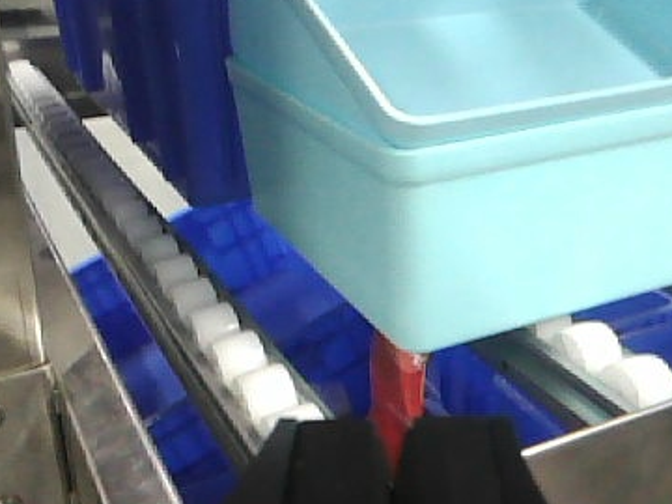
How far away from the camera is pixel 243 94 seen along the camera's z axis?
1.681ft

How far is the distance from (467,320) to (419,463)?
31.2 cm

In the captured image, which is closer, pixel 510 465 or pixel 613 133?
pixel 510 465

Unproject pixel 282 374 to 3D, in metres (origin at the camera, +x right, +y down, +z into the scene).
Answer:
(-0.024, 0.056, 0.423)

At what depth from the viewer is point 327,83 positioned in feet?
1.332

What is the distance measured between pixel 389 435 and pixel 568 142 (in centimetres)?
16.1

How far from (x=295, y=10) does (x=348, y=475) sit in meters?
0.341

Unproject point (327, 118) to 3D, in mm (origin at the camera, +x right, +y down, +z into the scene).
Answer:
(-4, -60, 415)

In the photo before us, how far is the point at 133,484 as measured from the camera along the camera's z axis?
34.0cm

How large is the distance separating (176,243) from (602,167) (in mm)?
269

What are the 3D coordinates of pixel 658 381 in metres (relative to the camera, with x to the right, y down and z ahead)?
(0.144, 0.058, 0.409)

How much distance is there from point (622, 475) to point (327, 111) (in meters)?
0.198

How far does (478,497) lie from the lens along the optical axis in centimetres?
9.7

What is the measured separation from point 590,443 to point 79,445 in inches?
7.69

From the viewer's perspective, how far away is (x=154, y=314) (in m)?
0.500

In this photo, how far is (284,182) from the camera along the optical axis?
0.484m

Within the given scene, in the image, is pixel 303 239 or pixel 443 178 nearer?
pixel 443 178

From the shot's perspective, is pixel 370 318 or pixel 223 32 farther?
pixel 223 32

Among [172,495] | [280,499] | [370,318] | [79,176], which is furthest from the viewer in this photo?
[79,176]

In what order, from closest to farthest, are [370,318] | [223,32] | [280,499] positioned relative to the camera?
1. [280,499]
2. [370,318]
3. [223,32]

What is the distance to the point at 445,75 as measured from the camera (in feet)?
1.793

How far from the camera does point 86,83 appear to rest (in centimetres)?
81.0

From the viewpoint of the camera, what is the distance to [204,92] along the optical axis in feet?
1.859
